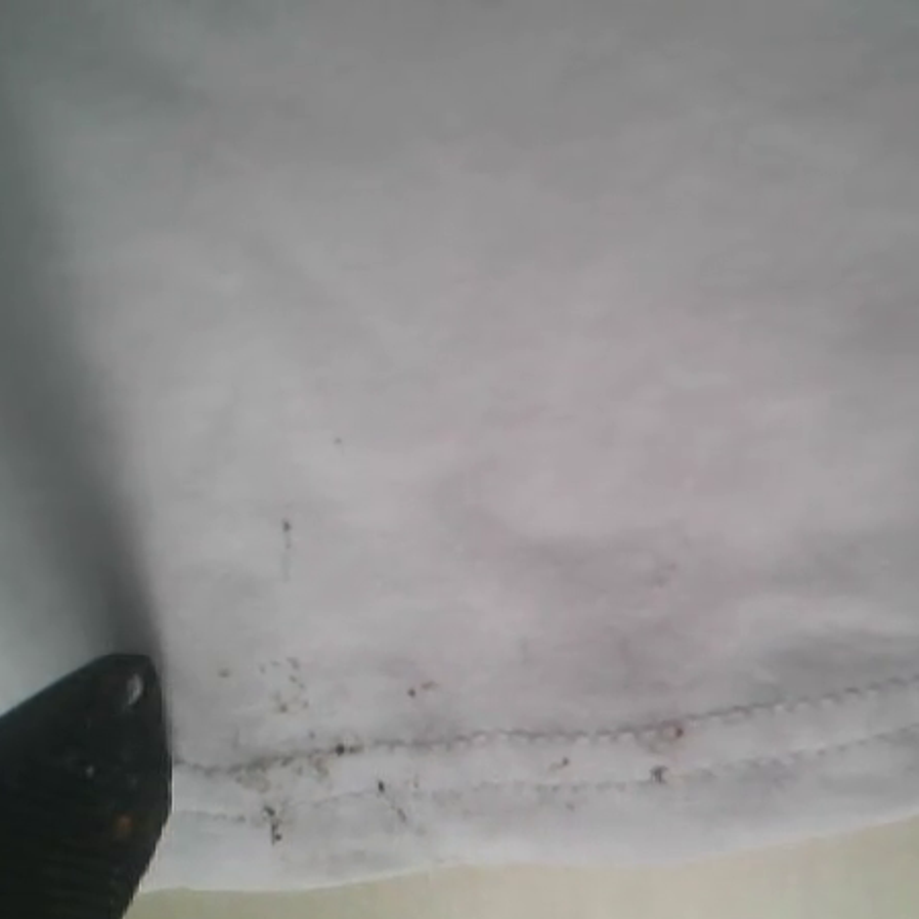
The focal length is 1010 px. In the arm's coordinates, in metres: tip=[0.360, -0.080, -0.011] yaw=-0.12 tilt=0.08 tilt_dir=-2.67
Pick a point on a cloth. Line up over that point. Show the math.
Cloth: at (547, 404)
Spot straight below the gripper: (561, 702)
Offset right in the image ~ -0.003 m
Offset up in the image ~ 0.038 m
Image right, in the arm's axes = (cos(yaw), sin(yaw)) = (cos(-0.12), sin(-0.12)) = (0.993, -0.120)
Image up, in the arm's axes = (-sin(yaw), cos(yaw)) = (0.120, 0.993)
Move = offset right * image right + offset up * image up = -0.003 * (0.993, -0.120) + 0.038 * (0.120, 0.993) = (0.002, 0.038) m
New position = tip + move = (0.360, -0.080) + (0.002, 0.038) = (0.362, -0.042) m
Length of the move = sqrt(0.002**2 + 0.038**2) = 0.038 m
Already lined up (within 0.02 m)? 0.038 >= 0.02, so no
